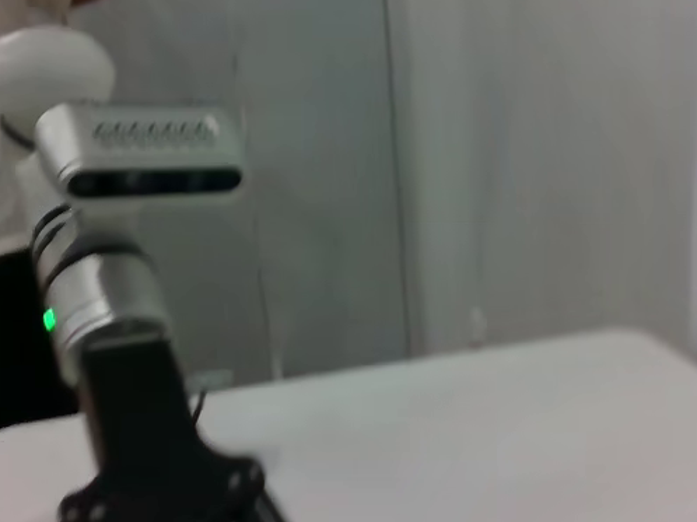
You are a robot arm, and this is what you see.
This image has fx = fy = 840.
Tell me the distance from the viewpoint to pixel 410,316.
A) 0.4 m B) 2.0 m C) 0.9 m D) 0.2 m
B)
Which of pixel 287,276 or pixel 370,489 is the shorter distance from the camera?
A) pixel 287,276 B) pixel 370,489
B)
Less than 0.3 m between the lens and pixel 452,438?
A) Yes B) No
B)
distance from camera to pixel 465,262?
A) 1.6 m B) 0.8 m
A)
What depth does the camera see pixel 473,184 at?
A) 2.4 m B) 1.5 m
B)
